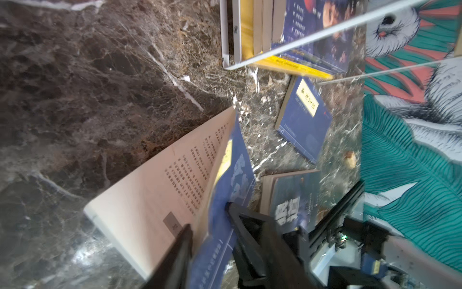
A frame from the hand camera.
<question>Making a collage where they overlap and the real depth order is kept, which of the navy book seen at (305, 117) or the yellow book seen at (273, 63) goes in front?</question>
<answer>the yellow book</answer>
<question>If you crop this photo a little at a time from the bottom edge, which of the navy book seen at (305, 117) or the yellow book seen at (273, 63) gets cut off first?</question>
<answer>the navy book</answer>
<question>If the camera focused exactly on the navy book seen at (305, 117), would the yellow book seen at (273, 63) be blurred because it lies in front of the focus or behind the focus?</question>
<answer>in front of the focus</answer>
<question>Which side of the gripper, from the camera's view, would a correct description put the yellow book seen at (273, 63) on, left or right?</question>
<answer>right</answer>
